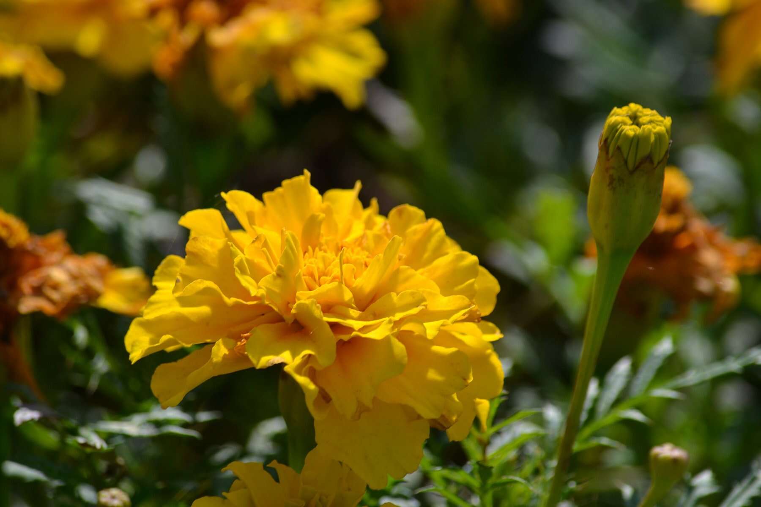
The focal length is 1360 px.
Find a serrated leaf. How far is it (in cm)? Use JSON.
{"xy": [142, 429], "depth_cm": 19.8}
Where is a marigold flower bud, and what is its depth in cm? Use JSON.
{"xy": [628, 176], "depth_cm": 17.9}
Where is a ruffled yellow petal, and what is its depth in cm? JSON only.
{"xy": [194, 321], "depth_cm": 17.7}
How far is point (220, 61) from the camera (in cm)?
27.3
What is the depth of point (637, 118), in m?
0.180
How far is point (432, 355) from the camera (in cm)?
17.5
